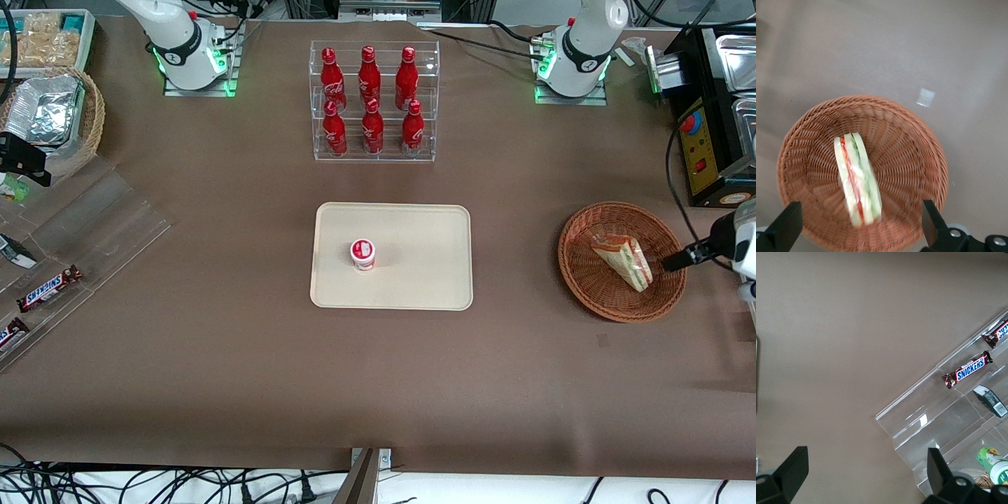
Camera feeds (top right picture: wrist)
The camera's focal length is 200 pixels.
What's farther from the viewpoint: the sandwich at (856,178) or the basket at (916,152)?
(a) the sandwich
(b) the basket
(b)
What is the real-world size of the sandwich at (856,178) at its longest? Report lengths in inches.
6 inches.
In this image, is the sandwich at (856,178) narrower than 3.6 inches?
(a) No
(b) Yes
(b)
